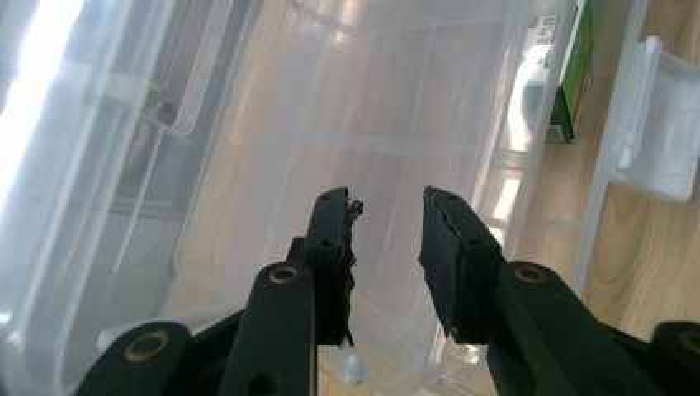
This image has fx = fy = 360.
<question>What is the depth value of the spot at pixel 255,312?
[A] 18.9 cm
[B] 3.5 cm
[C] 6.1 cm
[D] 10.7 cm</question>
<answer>C</answer>
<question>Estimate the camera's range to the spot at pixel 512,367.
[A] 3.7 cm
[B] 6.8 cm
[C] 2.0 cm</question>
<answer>B</answer>
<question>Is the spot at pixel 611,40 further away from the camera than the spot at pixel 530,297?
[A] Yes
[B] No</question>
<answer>A</answer>
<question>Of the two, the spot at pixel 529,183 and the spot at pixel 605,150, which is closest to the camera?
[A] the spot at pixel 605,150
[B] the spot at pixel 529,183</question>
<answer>A</answer>
